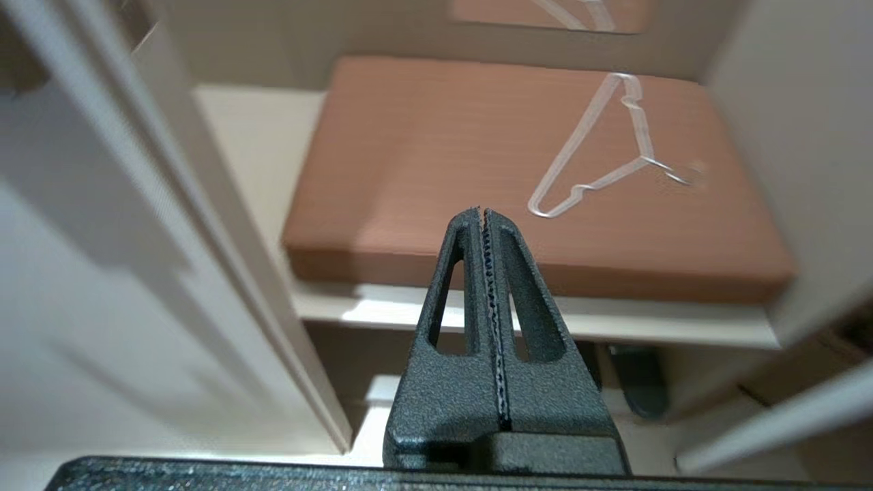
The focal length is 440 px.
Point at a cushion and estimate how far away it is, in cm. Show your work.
Location: (436, 164)
Edge pixels: (304, 166), (756, 192)
Apparent size = sqrt((756 - 304)^2 + (192 - 166)^2) = 453 px
Physical size ≈ 67.4 cm
Distance = focal length * physical size / apparent size = 440 * 67.4 / 453 = 65.5 cm
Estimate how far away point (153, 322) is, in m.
0.404
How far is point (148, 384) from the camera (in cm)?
53.4
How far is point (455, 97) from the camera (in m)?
0.755
